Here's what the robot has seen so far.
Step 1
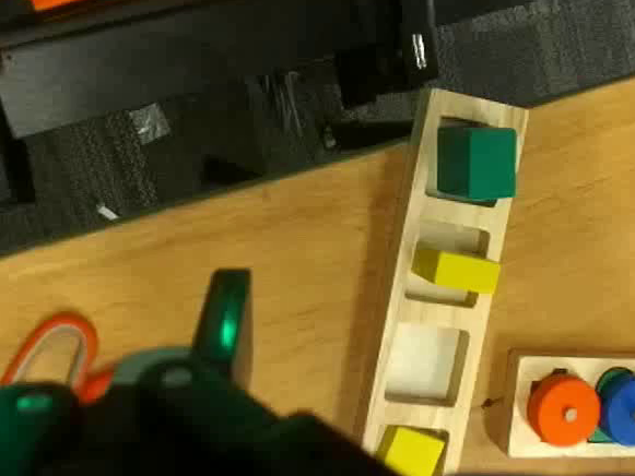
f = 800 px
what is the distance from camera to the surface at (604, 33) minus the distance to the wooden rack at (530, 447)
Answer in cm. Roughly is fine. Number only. 88
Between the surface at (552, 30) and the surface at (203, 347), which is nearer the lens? surface at (203, 347)
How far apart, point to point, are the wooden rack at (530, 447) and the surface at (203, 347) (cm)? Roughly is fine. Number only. 33
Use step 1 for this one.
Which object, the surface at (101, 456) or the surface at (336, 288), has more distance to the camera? surface at (336, 288)
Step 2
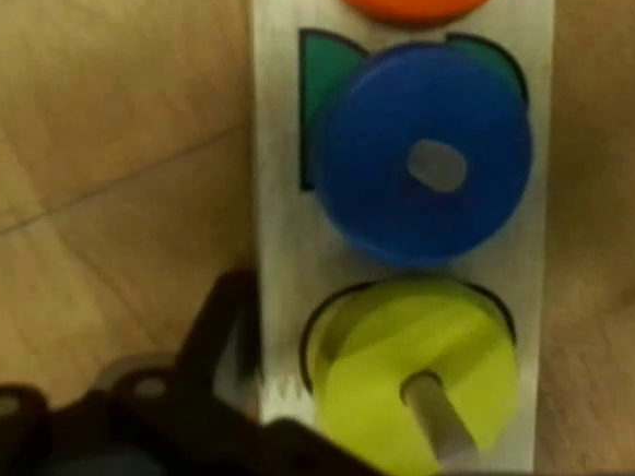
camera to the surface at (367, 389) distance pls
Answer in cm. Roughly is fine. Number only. 15
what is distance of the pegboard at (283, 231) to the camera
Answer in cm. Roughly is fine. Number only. 16
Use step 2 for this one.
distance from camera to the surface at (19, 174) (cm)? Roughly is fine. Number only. 15
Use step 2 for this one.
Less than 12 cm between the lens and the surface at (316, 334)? Nope.
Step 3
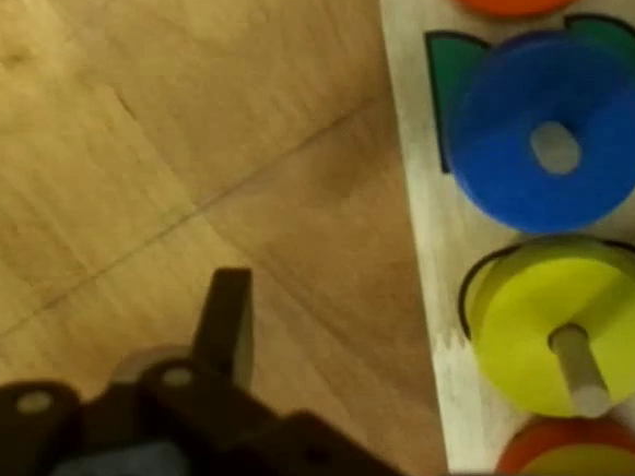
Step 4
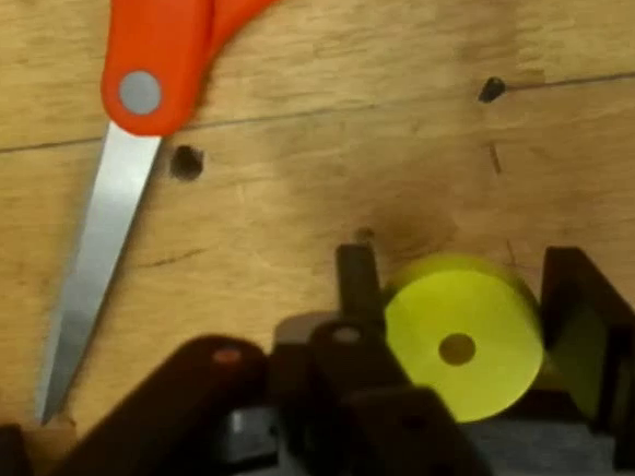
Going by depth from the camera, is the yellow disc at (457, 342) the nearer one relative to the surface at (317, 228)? Yep.
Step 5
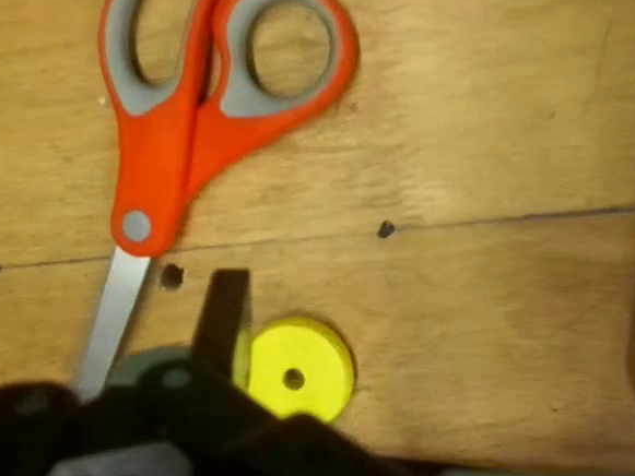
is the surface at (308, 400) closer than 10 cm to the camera Nope.
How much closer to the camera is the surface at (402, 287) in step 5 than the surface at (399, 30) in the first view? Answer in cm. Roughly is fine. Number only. 18
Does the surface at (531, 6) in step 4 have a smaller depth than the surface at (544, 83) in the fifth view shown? Yep.
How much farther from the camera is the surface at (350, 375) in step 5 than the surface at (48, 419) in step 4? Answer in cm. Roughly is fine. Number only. 4
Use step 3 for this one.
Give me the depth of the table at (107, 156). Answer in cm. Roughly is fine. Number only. 18
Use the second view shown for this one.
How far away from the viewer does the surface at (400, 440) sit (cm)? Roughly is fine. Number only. 16
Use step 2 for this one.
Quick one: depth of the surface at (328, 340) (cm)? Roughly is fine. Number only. 16
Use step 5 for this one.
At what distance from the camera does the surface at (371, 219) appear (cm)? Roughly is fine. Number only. 26
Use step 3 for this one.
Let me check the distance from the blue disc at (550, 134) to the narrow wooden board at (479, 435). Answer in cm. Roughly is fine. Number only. 8
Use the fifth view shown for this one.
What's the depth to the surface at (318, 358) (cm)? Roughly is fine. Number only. 26
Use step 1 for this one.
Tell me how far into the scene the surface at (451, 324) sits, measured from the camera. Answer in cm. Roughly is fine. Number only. 40
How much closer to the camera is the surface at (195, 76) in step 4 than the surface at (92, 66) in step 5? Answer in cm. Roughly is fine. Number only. 9
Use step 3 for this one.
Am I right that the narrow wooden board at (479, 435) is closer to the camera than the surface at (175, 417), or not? Nope.
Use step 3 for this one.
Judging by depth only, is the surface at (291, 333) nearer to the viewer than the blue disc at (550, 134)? Nope.
